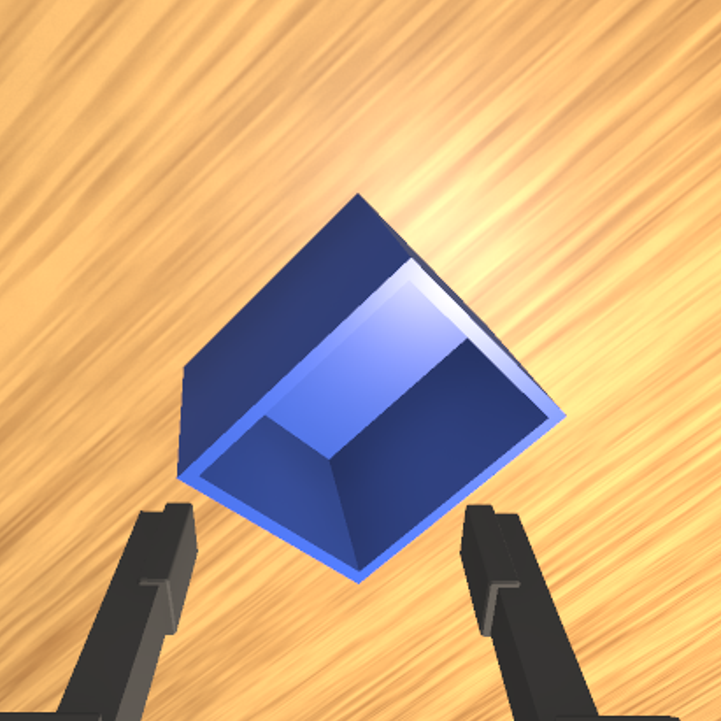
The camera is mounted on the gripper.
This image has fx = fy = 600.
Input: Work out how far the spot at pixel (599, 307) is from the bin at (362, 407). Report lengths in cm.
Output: 12.0
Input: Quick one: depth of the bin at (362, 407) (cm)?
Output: 27.8
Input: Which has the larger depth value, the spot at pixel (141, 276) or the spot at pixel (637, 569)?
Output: spot at pixel (637, 569)
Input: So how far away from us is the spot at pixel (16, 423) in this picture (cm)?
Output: 24.6
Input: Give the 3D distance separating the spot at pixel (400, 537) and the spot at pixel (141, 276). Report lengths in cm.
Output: 14.1
